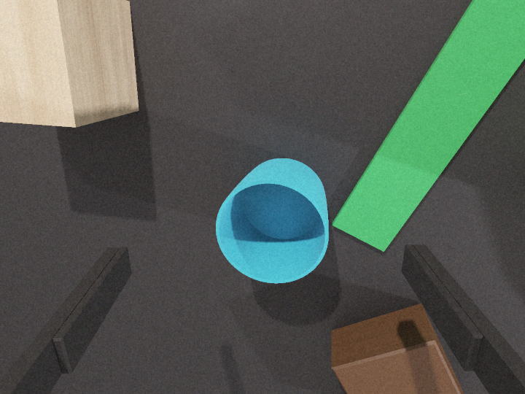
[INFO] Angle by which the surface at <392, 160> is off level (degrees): 0
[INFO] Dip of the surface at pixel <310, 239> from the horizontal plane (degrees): 87
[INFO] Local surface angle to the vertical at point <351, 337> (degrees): 0
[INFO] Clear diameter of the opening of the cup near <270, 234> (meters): 0.045
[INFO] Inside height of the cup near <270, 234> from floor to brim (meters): 0.037
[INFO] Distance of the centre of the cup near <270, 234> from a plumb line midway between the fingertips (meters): 0.006
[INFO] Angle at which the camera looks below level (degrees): 67
